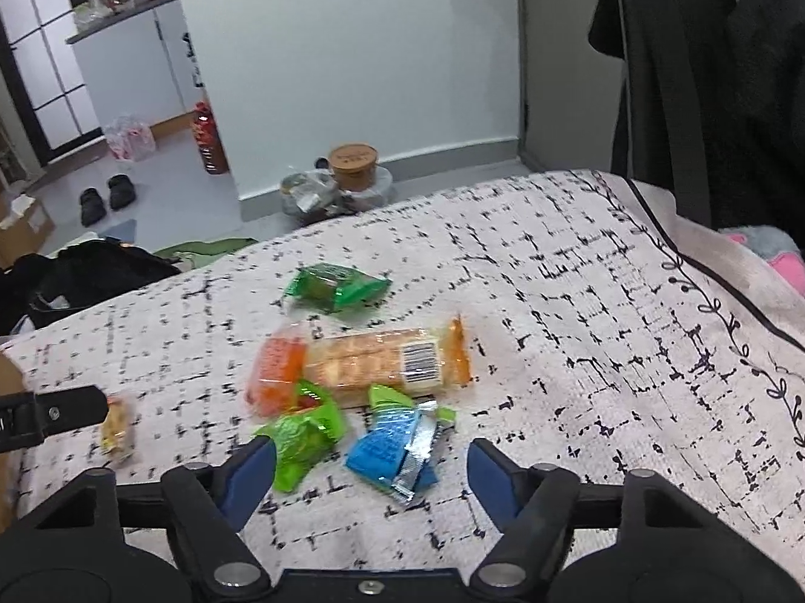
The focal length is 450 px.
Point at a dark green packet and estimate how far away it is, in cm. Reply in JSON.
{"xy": [333, 288], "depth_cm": 29.6}
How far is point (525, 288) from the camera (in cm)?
29.1
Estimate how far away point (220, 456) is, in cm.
25.9
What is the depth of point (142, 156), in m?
1.942
